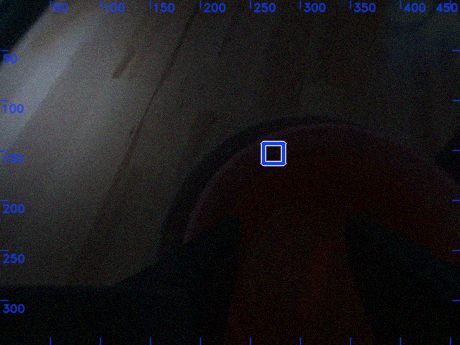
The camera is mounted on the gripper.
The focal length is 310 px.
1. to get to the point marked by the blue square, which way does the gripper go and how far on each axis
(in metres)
Shift 0.01 metres to the left, 0.01 metres up and 0.07 metres forward.
